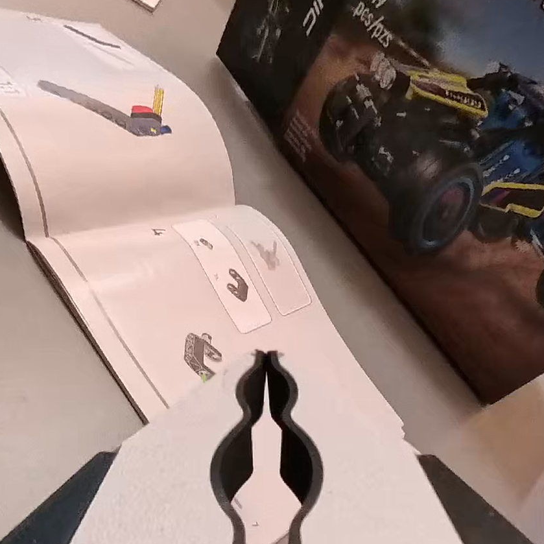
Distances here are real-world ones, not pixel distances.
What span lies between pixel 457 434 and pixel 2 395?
0.650ft

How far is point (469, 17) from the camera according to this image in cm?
24.4

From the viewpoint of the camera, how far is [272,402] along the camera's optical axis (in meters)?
0.126

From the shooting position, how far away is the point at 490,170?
0.808ft

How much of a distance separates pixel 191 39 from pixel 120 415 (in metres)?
0.259

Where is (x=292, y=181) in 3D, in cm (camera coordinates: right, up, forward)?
(1.1, 4.4, 31.1)

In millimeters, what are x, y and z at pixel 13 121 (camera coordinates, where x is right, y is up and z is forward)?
(-89, 47, 196)

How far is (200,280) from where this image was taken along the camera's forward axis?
0.215 m

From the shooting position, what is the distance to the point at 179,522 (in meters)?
0.073

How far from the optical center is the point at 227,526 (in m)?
0.072

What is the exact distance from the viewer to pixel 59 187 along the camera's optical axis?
0.657ft

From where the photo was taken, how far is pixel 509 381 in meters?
0.254

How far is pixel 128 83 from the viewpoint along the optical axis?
9.67 inches

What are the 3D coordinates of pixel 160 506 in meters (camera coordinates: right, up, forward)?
(-0.018, -0.038, 0.076)
